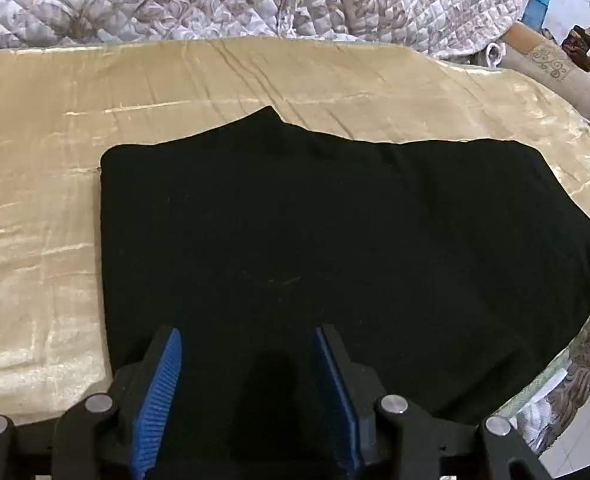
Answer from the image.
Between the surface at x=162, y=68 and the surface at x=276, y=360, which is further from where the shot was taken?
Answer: the surface at x=162, y=68
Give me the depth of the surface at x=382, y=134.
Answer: approx. 30.8 centimeters
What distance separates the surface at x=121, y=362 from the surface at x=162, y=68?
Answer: approx. 29.8 centimeters
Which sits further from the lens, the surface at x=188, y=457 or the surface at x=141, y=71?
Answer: the surface at x=141, y=71
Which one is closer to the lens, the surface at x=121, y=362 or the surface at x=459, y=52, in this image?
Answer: the surface at x=121, y=362
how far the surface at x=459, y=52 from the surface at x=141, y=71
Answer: approx. 69.5 centimeters
